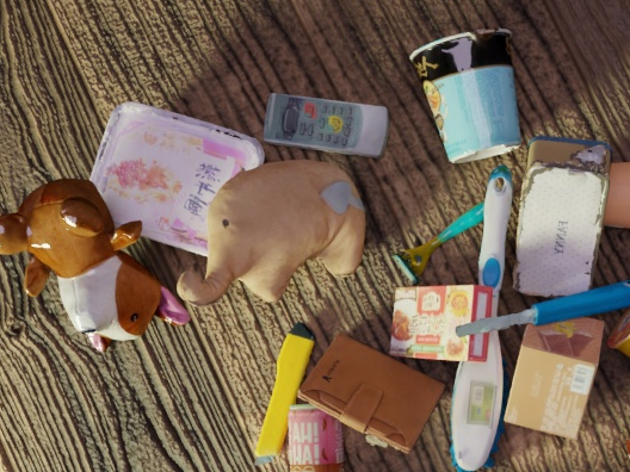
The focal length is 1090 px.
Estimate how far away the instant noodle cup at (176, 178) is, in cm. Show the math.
Edge pixels: (111, 113), (261, 164)
Real size across the view: about 17.2 cm
Apparent size = sqrt((261 - 111)^2 + (164 - 113)^2) = 158 px
Distance = focal length * real size / apparent size = 1090 * 17.2 / 158 = 118.7 cm
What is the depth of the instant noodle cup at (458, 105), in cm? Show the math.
Edge pixels: (459, 33), (490, 158)
Real size across the view: about 13.5 cm
Apparent size = sqrt((490 - 459)^2 + (158 - 33)^2) = 129 px
Distance = focal length * real size / apparent size = 1090 * 13.5 / 129 = 114.1 cm
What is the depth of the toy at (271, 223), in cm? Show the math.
Edge pixels: (182, 273), (354, 271)
Real size across the view: about 17.6 cm
Apparent size = sqrt((354 - 182)^2 + (273 - 271)^2) = 172 px
Distance = focal length * real size / apparent size = 1090 * 17.6 / 172 = 111.5 cm
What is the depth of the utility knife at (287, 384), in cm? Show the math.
Edge pixels: (304, 324), (260, 464)
Real size across the view: about 15.9 cm
Apparent size = sqrt((304 - 260)^2 + (464 - 324)^2) = 147 px
Distance = focal length * real size / apparent size = 1090 * 15.9 / 147 = 117.9 cm
